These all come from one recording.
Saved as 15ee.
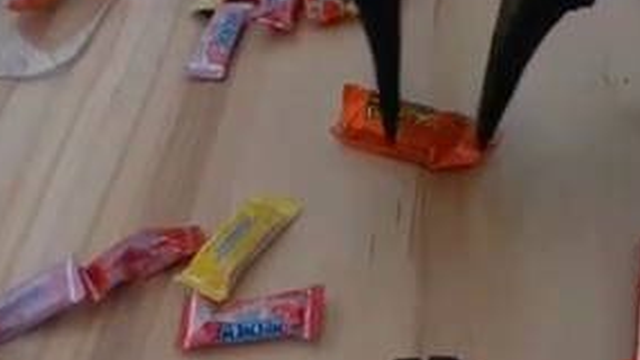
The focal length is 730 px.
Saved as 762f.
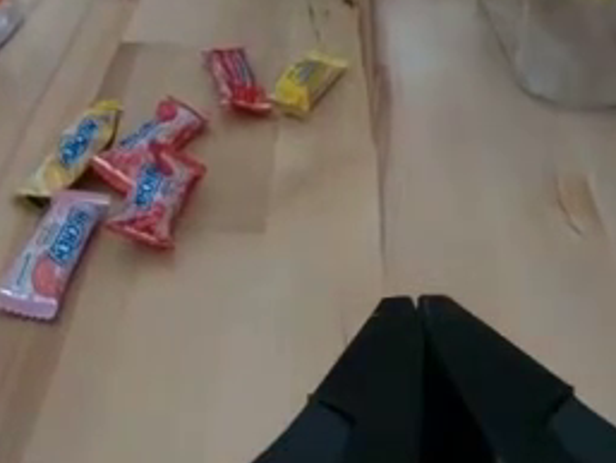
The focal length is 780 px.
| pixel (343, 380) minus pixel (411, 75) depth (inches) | -12.8 |
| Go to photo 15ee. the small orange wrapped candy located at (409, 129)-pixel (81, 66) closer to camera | small orange wrapped candy located at (409, 129) |
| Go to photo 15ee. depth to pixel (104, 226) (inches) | 14.2 |
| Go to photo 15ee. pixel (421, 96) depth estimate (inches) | 14.9 |
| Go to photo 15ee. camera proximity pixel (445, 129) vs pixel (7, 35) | pixel (445, 129) |
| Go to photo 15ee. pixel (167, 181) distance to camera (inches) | 14.7 |
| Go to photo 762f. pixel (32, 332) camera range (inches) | 10.8 |
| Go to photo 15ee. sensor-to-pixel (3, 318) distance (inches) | 12.8 |
